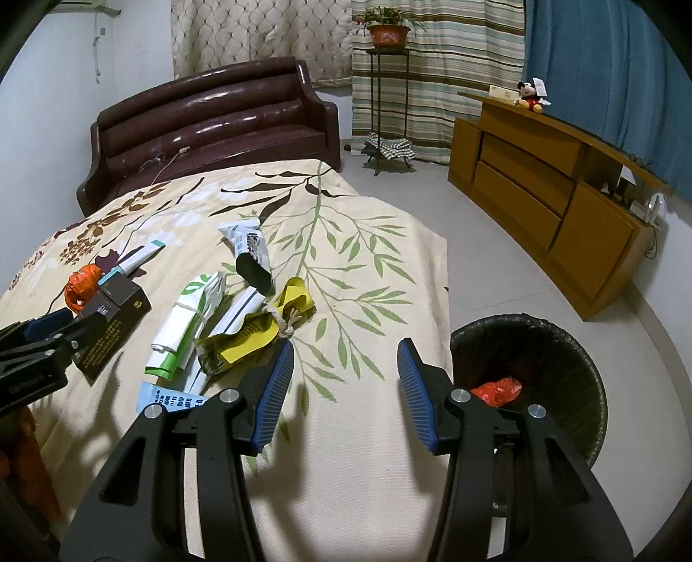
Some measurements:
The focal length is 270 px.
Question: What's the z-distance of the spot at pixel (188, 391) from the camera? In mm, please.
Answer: 128 millimetres

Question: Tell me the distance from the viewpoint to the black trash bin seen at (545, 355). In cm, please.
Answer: 27 centimetres

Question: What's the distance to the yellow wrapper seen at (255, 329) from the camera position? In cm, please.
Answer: 15 centimetres

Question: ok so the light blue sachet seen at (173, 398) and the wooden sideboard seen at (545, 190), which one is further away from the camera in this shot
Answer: the wooden sideboard

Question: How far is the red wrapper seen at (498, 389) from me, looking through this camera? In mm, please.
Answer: 313 millimetres

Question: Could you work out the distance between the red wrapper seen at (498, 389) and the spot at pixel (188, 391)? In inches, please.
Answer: 15 inches

